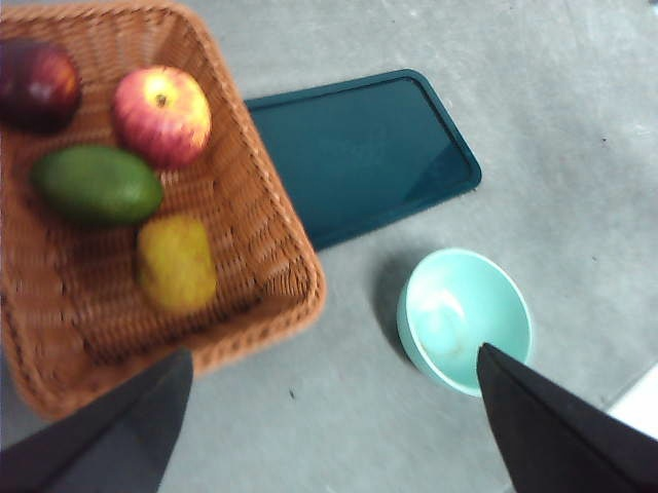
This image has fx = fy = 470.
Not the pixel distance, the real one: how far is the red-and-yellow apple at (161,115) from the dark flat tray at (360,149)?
0.21 metres
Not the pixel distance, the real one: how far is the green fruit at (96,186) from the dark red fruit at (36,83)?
0.09 metres
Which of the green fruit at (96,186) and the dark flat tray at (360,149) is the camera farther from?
the dark flat tray
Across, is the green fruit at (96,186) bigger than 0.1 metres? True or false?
false
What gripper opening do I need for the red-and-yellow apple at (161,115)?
0.07 metres
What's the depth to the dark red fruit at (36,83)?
0.32 metres
